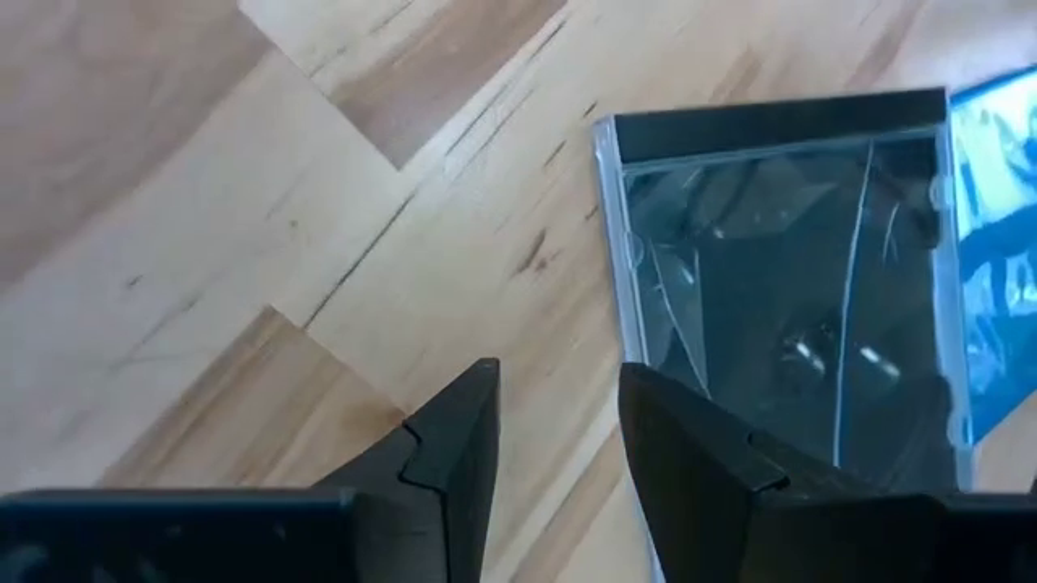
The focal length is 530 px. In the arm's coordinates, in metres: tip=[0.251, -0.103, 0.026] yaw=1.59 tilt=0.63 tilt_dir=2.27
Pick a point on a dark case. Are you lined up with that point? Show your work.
Dark case: pixel (793, 292)
Where the gripper would land if lowered vertically: (508, 375)
Offset right in the image ≈ 0.092 m
Offset up in the image ≈ 0.022 m
Image right, in the arm's axes = (cos(yaw), sin(yaw)) = (cos(1.59), sin(1.59)) = (-0.019, 1.000)
Image up, in the arm's axes = (-sin(yaw), cos(yaw)) = (-1.000, -0.019)
Move = offset right * image right + offset up * image up = 0.092 * (-0.019, 1.000) + 0.022 * (-1.000, -0.019) = (-0.024, 0.092) m
Goal = tip + move = (0.251, -0.103) + (-0.024, 0.092) = (0.227, -0.011) m
Length of the move = sqrt((-0.024)^2 + 0.092^2) = 0.095 m
Lined up (within 0.02 m)? 0.095 >= 0.02, so no
